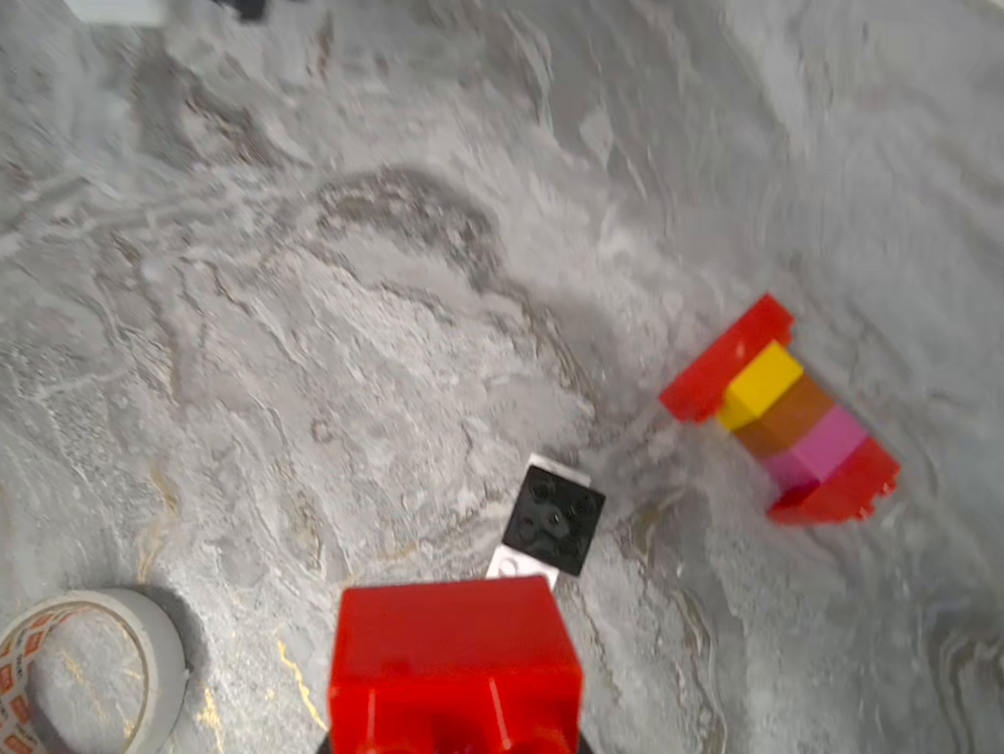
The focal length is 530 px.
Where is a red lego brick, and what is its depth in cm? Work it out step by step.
Position in the image: (456, 700)
Edge pixels: (333, 744), (578, 726)
Apparent size = √((578 − 333)² + (744 − 726)²) = 246 px
Physical size ≈ 3.3 cm
Depth = focal length × physical size / apparent size = 530 × 3.3 / 246 = 7.1 cm
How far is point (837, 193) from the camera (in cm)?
30.7
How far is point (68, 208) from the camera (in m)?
0.32
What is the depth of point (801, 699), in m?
0.26
